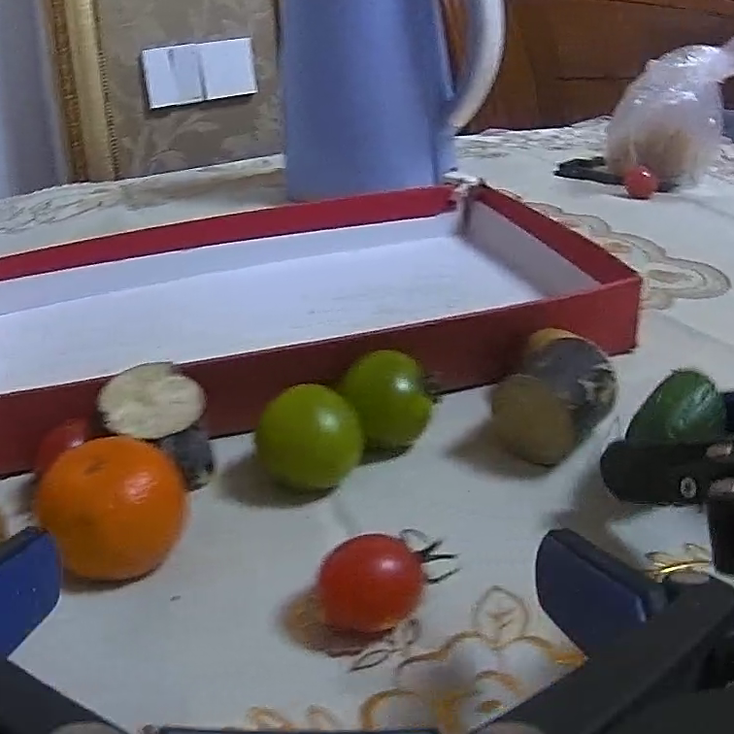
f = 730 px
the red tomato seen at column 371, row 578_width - 2.7 cm
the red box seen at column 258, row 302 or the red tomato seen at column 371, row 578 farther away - The red box
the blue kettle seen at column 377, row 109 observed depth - 53.5 cm
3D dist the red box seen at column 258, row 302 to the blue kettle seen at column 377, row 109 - 23.3 cm
